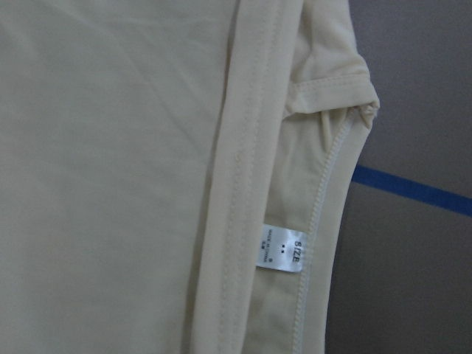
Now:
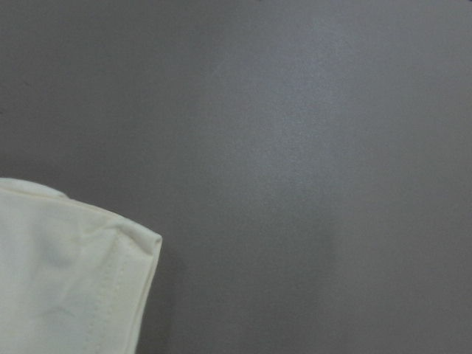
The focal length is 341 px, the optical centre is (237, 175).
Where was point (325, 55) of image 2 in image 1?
out of view
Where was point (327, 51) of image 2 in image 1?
out of view
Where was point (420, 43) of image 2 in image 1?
out of view
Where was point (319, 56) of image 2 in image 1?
out of view
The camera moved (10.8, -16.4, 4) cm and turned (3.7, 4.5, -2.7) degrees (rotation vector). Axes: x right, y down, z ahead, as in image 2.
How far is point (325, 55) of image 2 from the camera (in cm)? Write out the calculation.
Same point in image 1: out of view, so can't triangulate
Depth by eye ≈ 23.6 cm
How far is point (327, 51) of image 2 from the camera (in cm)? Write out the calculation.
Same point in image 1: out of view, so can't triangulate
Depth by eye ≈ 23.7 cm
